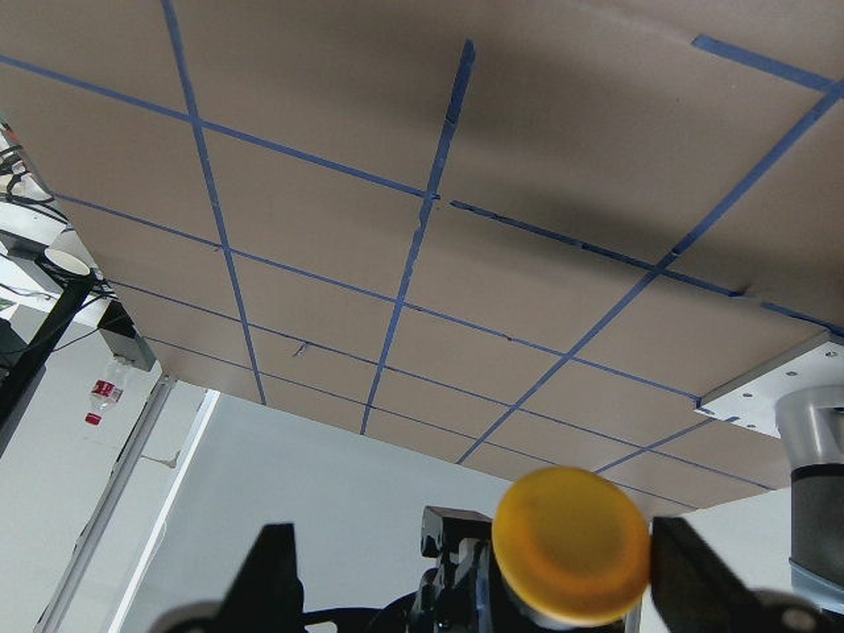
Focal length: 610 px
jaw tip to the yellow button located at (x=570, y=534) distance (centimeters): 3
